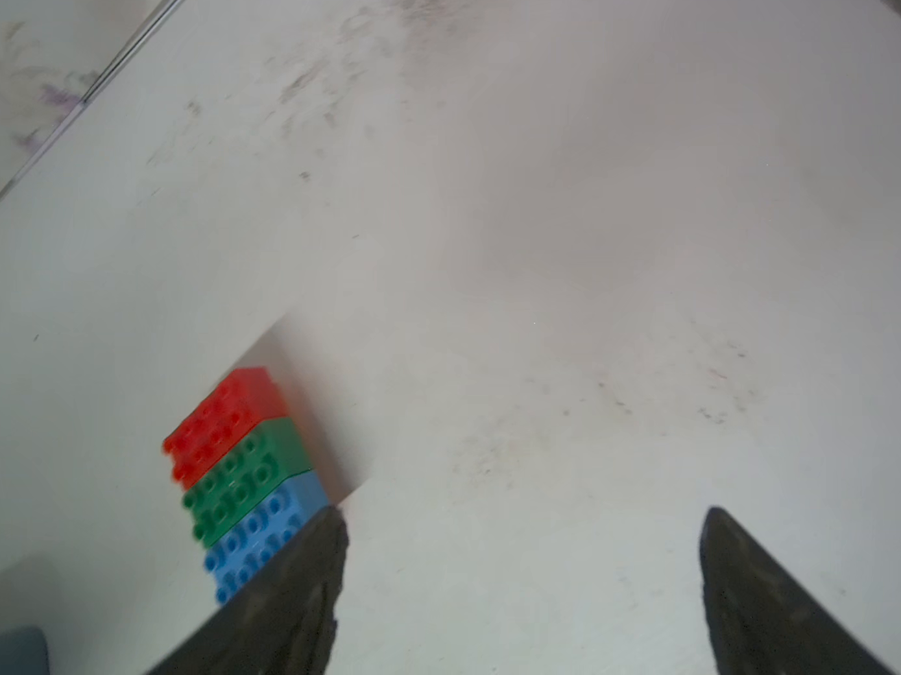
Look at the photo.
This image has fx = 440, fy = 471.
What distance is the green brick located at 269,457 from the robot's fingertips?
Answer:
around 18.3 cm
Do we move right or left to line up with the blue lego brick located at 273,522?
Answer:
left
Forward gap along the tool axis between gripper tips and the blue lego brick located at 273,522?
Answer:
around 8.1 cm
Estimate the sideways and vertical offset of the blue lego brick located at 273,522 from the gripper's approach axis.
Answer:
left 12.0 cm / down 10.8 cm
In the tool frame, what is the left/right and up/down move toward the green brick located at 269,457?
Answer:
left 12.6 cm / down 8.7 cm
